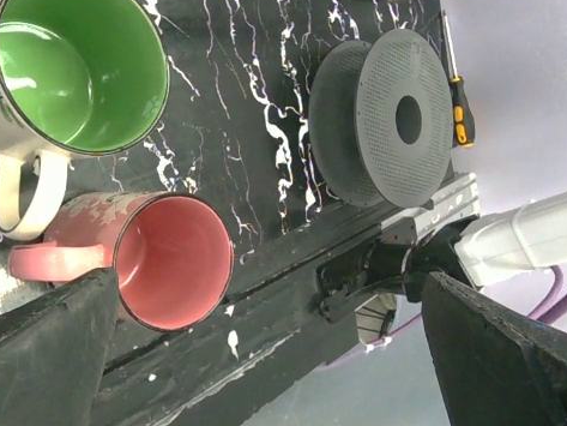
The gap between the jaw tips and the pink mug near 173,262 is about 241 mm.
